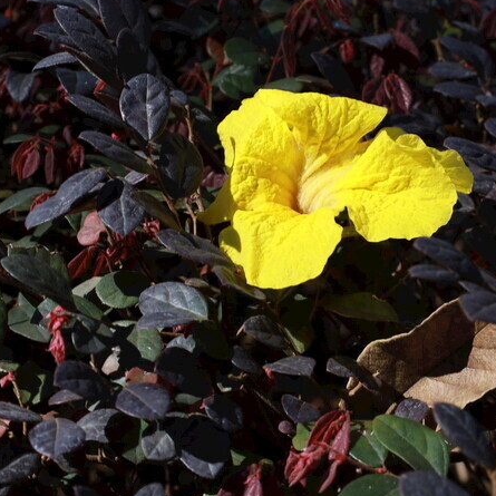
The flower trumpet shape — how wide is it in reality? about 76 mm
